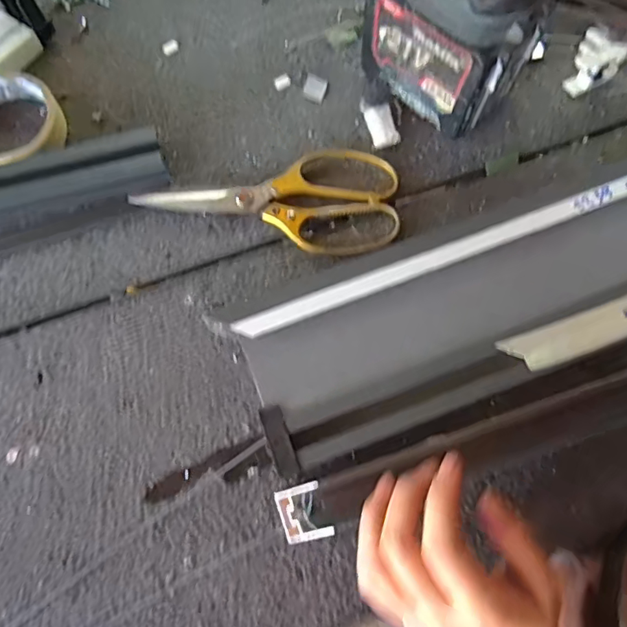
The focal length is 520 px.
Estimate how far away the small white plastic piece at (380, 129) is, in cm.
40.7
